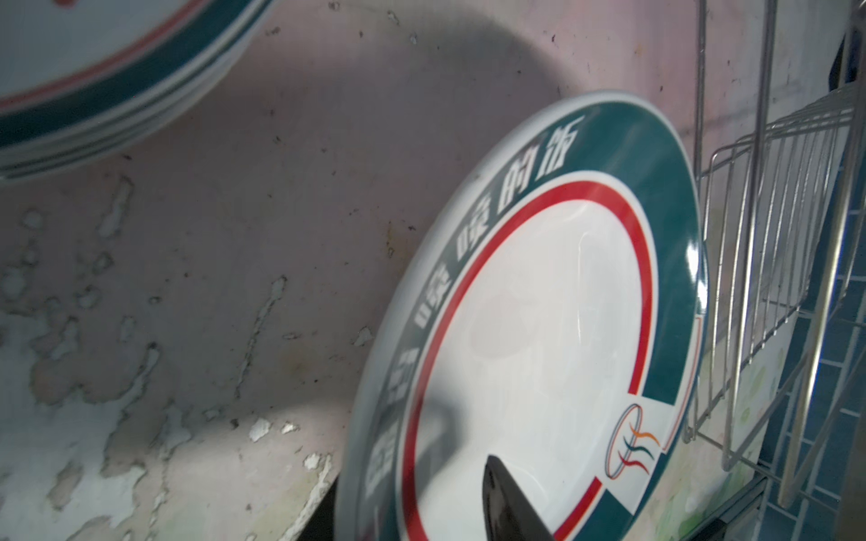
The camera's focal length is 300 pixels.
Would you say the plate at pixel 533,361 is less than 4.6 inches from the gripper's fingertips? yes
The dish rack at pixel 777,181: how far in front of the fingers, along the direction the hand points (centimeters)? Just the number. 24.0
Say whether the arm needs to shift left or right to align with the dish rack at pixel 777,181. right
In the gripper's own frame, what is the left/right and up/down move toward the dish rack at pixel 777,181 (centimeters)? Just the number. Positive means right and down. [34.4, -5.0]
